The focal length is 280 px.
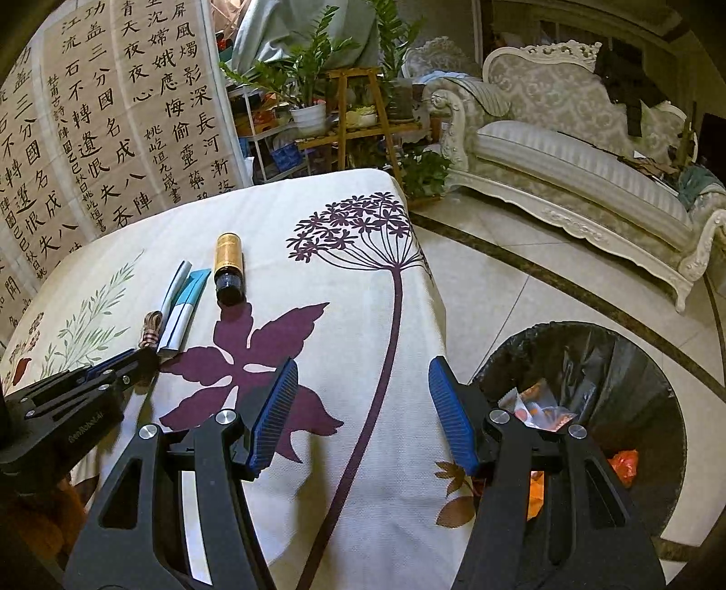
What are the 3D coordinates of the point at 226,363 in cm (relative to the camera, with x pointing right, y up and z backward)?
(-8.5, -4.3, -15.5)

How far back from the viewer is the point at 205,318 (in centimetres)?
18.3

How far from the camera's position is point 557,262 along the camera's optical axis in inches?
42.10

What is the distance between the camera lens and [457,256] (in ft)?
3.789

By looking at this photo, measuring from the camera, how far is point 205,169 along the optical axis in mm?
829

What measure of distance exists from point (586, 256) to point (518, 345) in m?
1.300

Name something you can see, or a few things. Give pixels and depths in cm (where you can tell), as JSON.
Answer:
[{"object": "calligraphy screen", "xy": [114, 114]}, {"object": "ornate sofa", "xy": [567, 159], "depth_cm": 90.4}, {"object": "ribbon", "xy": [152, 329], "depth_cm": 15.9}, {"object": "bottle", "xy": [229, 268], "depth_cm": 19.2}, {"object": "packet", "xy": [182, 304], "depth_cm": 18.4}, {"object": "black liner", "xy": [590, 363], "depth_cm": 21.8}]

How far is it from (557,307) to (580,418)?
88.3 cm

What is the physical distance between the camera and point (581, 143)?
3.213 feet

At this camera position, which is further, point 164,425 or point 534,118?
point 534,118

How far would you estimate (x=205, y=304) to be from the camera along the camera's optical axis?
0.194 meters

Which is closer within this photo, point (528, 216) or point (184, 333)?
point (184, 333)

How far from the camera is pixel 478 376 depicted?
211mm

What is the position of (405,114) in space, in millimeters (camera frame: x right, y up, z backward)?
(186, 796, -1056)

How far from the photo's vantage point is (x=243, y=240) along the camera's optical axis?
0.250 metres

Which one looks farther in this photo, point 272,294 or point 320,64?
point 320,64

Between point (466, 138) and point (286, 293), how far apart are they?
142.8 cm

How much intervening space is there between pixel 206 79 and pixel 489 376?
3.654 ft
